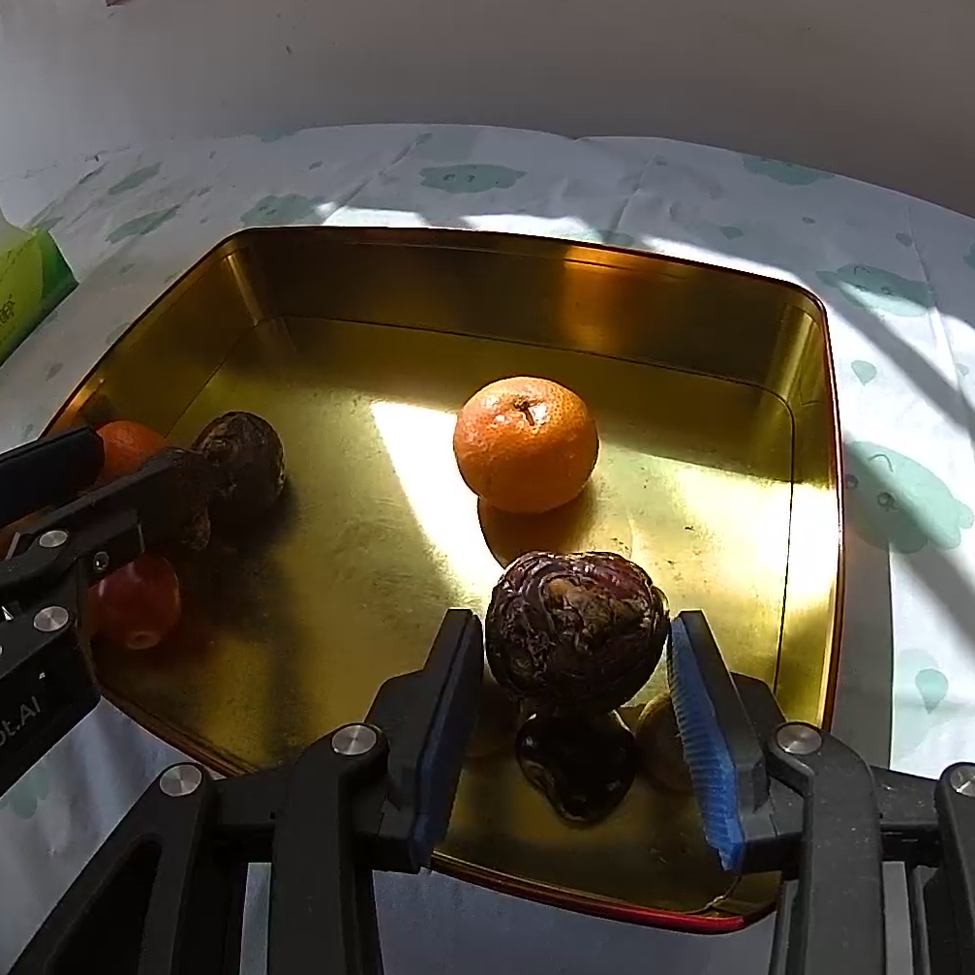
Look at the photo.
Query: In a left-right mirrored copy of the photo, which side of the orange at (526, 440) is the tomato at (133, 605) on, left or right?
Result: Right.
Query: If you number the objects in this photo along a horizontal line so that the tomato at (133, 605) gets a larger number than the orange at (526, 440), do you start counting from the right or left?
Result: Right.
